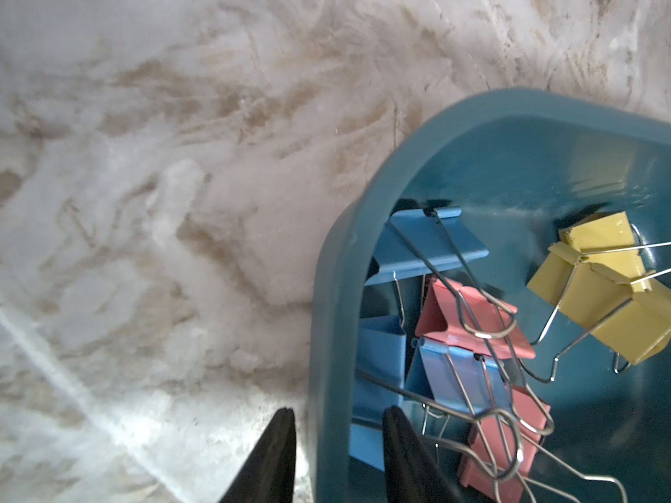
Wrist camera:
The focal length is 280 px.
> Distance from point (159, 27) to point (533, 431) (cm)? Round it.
About 21 cm.
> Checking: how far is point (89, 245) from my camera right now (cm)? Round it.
About 10 cm.
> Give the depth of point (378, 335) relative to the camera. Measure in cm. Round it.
About 11 cm.
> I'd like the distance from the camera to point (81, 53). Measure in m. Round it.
About 0.09 m.
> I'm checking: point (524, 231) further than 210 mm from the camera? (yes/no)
No.
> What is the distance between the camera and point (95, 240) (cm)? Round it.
About 10 cm.
